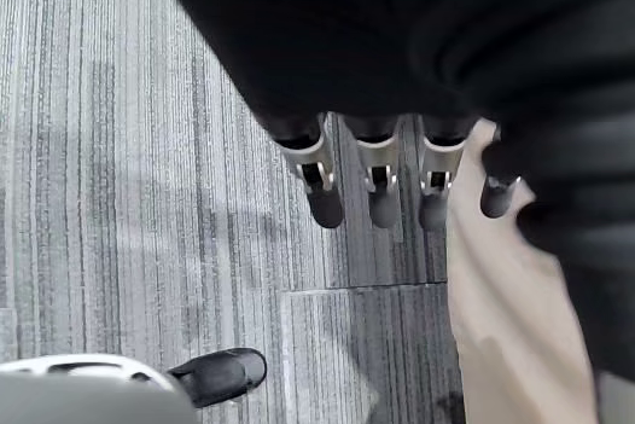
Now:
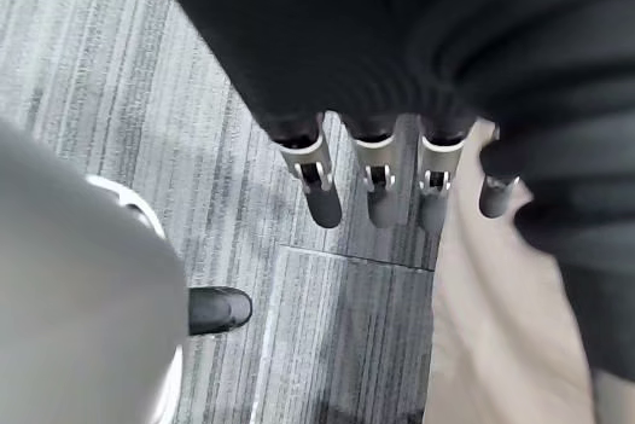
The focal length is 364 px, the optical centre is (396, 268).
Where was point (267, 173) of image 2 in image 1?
[252, 223]
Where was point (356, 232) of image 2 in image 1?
[355, 261]
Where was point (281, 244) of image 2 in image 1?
[282, 291]
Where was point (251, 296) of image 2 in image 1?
[263, 352]
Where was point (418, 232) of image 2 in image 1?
[417, 247]
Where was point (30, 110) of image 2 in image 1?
out of view
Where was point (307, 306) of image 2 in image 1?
[321, 347]
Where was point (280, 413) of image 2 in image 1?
out of view
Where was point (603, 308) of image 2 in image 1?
on the gripper
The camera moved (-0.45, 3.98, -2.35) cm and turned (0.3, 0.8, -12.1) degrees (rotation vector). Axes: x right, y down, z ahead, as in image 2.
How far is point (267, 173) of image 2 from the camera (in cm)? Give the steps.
In image 1: (252, 223)
Lens distortion: small
Corrected for the turn = (252, 223) rotated by (-0.3, -0.8, 12.1) degrees = (259, 195)
Shift in y = 195 - 173 = 22 px
Pixels from centre = 195 - 268 = -73 px
Depth = (focal length * move down - pixels from centre * move ahead) / shift = (364 * 3.98 - (-73) * (-2.35)) / 22 = (1448.72 - 171.55) / 22 = 1277.17 / 22 = 58.1 cm
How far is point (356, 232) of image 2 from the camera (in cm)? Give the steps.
In image 1: (355, 261)
Lens distortion: small
Corrected for the turn = (355, 261) rotated by (-0.3, -0.8, 12.1) degrees = (352, 254)
Shift in y = 254 - 232 = 22 px
Pixels from centre = 254 - 268 = -14 px
Depth = (focal length * move down - pixels from centre * move ahead) / shift = (364 * 3.98 - (-14) * (-2.35)) / 22 = (1448.72 - 32.9) / 22 = 1415.82 / 22 = 64.4 cm
